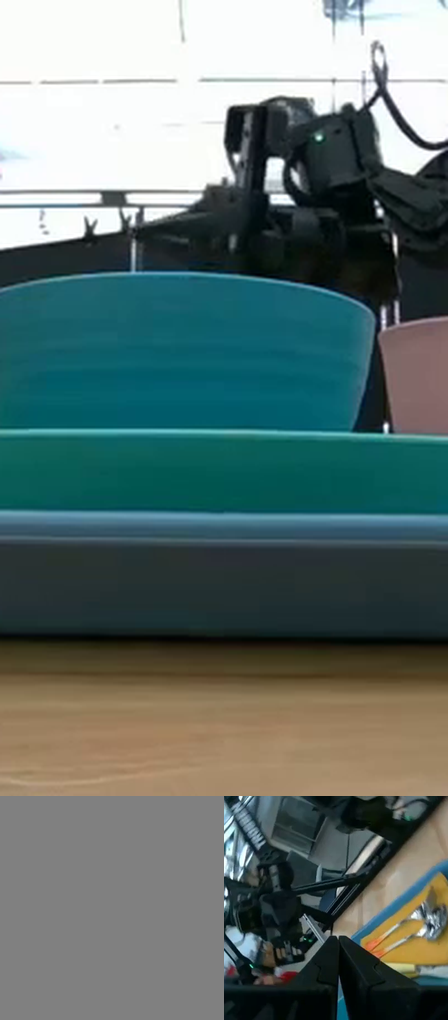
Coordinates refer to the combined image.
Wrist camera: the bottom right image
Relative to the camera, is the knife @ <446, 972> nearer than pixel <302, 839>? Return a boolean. True
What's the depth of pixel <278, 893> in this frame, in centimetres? About 32.8 centimetres
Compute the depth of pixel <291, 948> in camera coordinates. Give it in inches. About 13.9 inches
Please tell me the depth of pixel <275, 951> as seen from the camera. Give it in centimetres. About 34.8 centimetres
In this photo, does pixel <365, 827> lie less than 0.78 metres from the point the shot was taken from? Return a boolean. True
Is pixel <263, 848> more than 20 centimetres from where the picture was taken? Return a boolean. True
